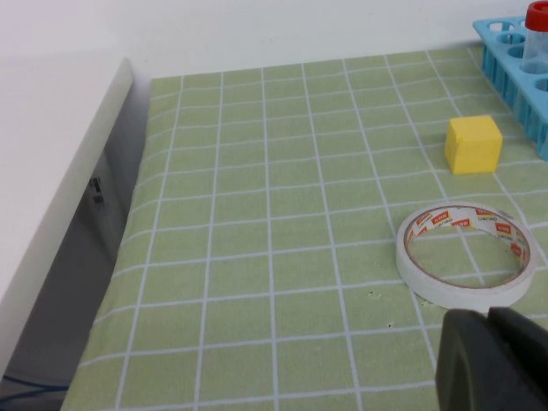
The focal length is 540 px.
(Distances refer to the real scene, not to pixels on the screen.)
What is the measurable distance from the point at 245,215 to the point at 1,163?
0.238 metres

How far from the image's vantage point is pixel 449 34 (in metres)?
0.689

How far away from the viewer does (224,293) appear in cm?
40.9

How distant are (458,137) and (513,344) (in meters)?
0.405

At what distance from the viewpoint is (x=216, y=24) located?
2.245 feet

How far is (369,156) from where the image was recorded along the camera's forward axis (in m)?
0.533

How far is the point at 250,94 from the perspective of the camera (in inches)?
26.29

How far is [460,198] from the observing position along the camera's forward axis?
1.529 feet

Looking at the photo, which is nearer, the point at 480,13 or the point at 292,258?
the point at 292,258

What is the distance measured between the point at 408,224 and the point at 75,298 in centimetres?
65.7

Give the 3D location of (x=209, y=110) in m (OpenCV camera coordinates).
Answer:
(-0.078, -0.115, 0.647)

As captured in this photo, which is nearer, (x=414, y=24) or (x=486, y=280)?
(x=486, y=280)

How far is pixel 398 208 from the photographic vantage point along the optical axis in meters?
0.465

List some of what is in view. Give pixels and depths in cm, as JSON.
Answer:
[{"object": "tape roll", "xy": [465, 254], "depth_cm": 41.4}, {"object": "white ledge", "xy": [45, 170], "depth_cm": 49.5}]

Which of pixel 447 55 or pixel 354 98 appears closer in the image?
pixel 354 98

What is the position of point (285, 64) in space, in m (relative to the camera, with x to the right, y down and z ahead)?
(0.015, -0.187, 0.718)

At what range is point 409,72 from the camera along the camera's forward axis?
2.183ft

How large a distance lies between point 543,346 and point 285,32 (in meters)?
0.644
